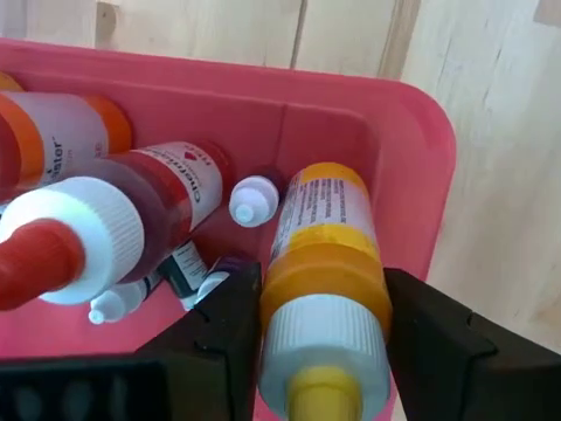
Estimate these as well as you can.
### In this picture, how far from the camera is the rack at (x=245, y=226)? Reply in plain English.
This photo doesn't show any rack.

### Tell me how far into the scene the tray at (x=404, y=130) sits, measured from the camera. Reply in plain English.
The tray at (x=404, y=130) is at a depth of 15.9 centimetres.

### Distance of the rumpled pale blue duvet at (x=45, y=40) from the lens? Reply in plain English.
I'd need a view that shows the rumpled pale blue duvet, and this one doesn't.

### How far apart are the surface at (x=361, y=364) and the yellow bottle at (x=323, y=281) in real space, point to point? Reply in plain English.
The real-world distance between the surface at (x=361, y=364) and the yellow bottle at (x=323, y=281) is approximately 2.0 centimetres.

